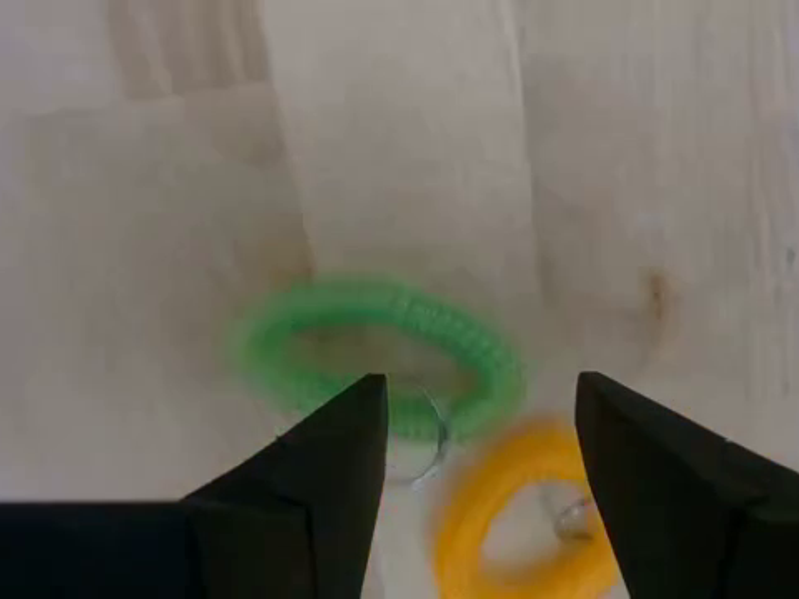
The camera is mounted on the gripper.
(1) Tell me how to nudge the arm so it's aiming right at the orange keychain.
Solution: Right: 0.5 inches / down: 0.8 inches
(2) distance from camera to the orange keychain?
Solution: Roughly 4.8 inches
